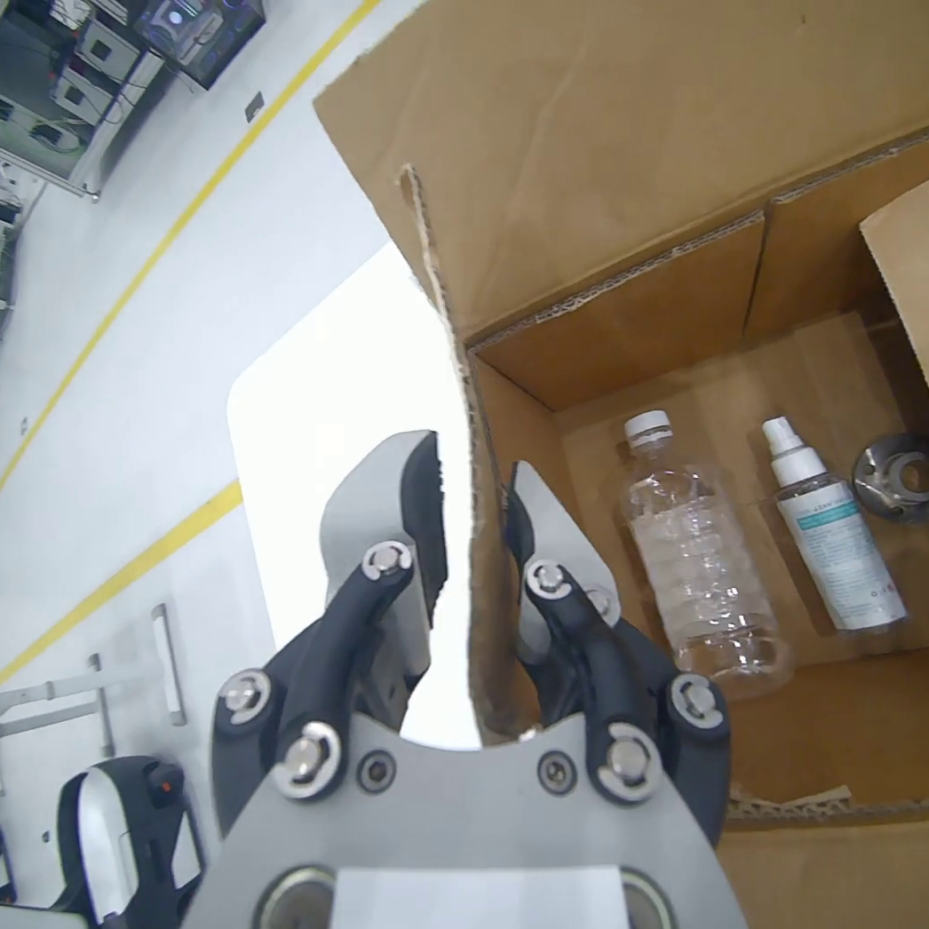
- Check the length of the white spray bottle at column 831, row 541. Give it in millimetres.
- Estimated 141 millimeters.
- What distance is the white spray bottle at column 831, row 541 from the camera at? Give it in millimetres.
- It's about 238 millimeters away.
